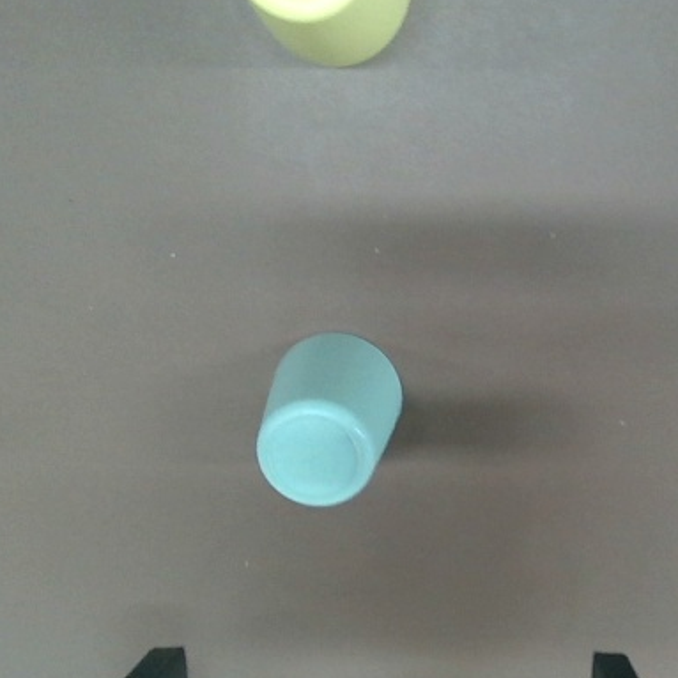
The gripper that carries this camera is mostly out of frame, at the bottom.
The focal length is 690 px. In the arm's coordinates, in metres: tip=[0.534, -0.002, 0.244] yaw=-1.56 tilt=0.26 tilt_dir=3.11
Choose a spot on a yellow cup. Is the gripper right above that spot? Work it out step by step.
Yellow cup: at (333, 27)
Where the gripper would land: (422, 366)
Gap right in the picture ≈ -0.031 m
Gap up in the picture ≈ 0.162 m
Picture right, in the arm's axes = (cos(yaw), sin(yaw)) = (cos(-1.56), sin(-1.56)) = (0.011, -1.000)
Picture up, in the arm's axes = (-sin(yaw), cos(yaw)) = (1.000, 0.011)
Move = gap right × picture right + gap up × picture up = -0.031 × (0.011, -1.000) + 0.162 × (1.000, 0.011) = (0.162, 0.033) m
Target = tip + move = (0.534, -0.002) + (0.162, 0.033) = (0.696, 0.031) m
Length of the move = √(0.162² + 0.033²) = 0.165 m
Lined up (within 0.02 m)? 0.165 ≥ 0.02, so no
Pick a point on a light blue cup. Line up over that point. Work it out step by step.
Light blue cup: at (333, 408)
Where the gripper would land: (422, 366)
Gap right in the picture ≈ -0.039 m
Gap up in the picture ≈ 0.004 m
Picture right, in the arm's axes = (cos(yaw), sin(yaw)) = (cos(-1.56), sin(-1.56)) = (0.011, -1.000)
Picture up, in the arm's axes = (-sin(yaw), cos(yaw)) = (1.000, 0.011)
Move = gap right × picture right + gap up × picture up = -0.039 × (0.011, -1.000) + 0.004 × (1.000, 0.011) = (0.004, 0.039) m
Target = tip + move = (0.534, -0.002) + (0.004, 0.039) = (0.538, 0.037) m
Length of the move = √(0.004² + 0.039²) = 0.039 m
Already lined up (within 0.02 m)? 0.039 ≥ 0.02, so no
